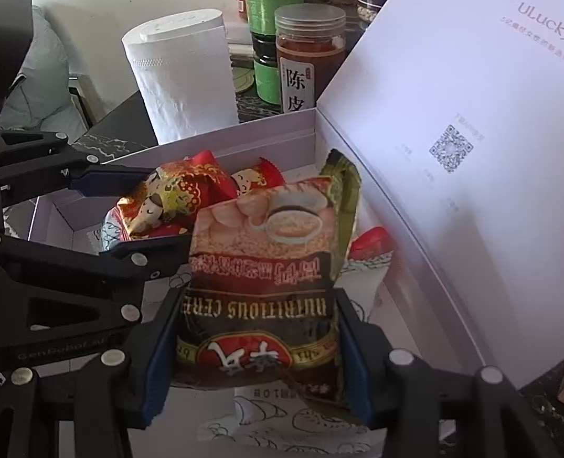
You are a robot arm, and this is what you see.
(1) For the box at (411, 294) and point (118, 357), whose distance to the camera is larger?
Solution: box at (411, 294)
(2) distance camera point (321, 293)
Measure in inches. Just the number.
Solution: 3.8
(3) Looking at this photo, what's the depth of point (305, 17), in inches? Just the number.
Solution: 8.3
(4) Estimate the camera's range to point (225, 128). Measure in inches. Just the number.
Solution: 8.5
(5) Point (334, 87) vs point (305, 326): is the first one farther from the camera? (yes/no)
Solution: yes
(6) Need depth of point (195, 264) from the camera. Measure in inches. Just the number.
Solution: 3.8
